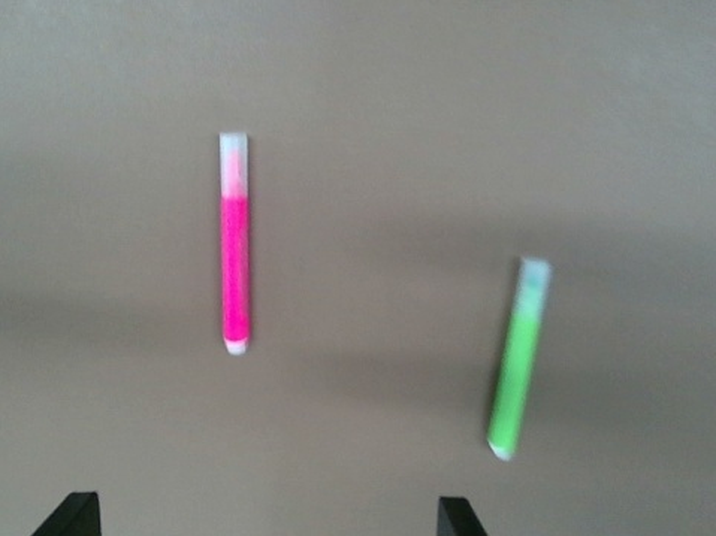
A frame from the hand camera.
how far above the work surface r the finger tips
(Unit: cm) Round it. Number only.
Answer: 21
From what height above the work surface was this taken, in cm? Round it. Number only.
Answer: 35
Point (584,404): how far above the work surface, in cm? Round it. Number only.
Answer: 0
